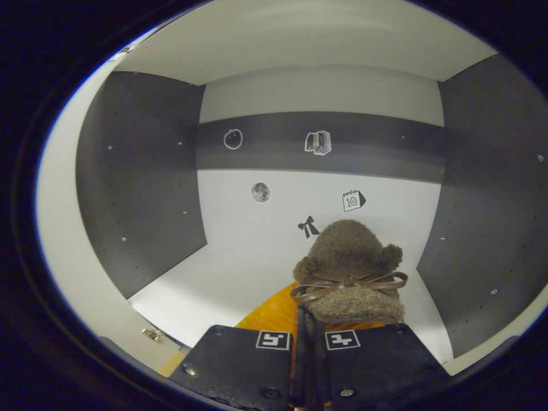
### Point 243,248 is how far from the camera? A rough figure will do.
about 0.39 meters

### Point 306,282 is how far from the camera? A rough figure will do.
about 0.11 meters

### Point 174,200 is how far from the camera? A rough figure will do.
about 0.33 meters

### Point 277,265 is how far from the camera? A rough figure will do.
about 0.35 meters

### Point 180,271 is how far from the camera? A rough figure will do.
about 0.31 meters

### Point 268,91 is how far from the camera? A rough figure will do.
about 0.29 meters

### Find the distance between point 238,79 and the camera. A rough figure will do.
about 0.30 meters

